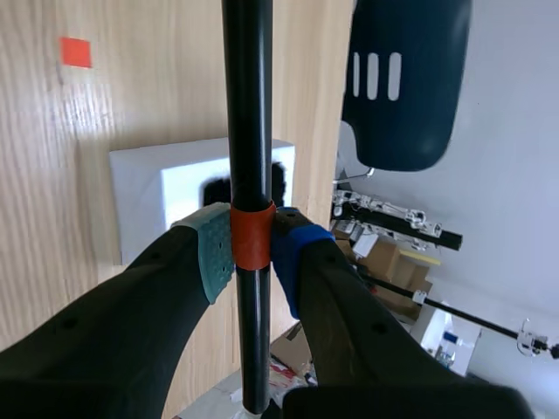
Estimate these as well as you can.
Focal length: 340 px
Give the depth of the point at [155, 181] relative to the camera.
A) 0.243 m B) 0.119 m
A
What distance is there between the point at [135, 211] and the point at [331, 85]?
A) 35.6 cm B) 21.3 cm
A
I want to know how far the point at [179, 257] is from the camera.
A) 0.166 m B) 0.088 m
B
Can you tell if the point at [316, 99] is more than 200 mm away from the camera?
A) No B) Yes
B
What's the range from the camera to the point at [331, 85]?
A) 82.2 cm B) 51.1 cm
B
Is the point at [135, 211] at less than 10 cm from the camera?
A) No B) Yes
A
